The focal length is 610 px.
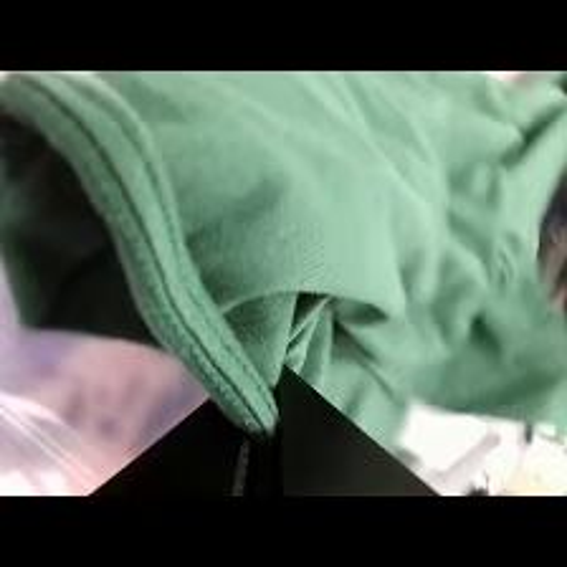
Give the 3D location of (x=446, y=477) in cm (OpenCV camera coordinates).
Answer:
(22.6, 22.8, 75.3)

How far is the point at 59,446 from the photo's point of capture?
0.247m

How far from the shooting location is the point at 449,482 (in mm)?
759

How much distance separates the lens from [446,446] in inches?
28.58

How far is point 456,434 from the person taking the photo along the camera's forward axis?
74.3 cm

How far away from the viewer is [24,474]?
236mm

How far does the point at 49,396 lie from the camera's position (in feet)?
0.770

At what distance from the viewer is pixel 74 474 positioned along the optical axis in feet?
0.845

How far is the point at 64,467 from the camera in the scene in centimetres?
25.2

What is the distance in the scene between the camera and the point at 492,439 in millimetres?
859
